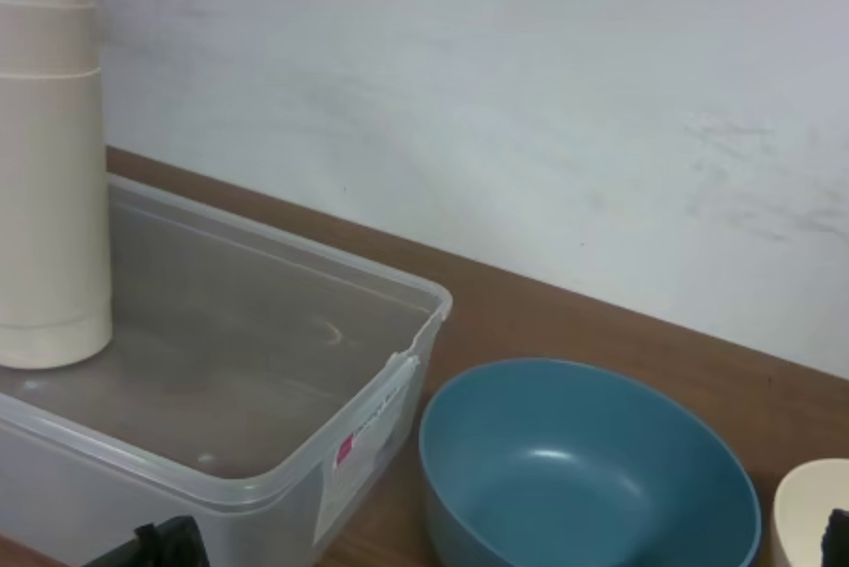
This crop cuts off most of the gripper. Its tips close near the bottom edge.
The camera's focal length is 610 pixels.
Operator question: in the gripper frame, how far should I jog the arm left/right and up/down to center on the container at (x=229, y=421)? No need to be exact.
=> 16 centimeters to the left; 13 centimeters down
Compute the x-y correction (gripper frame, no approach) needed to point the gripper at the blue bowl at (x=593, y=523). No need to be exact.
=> 5 centimeters to the right; 17 centimeters down
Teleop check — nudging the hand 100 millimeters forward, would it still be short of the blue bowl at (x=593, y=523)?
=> yes
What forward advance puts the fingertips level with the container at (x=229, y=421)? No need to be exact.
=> around 23 centimeters
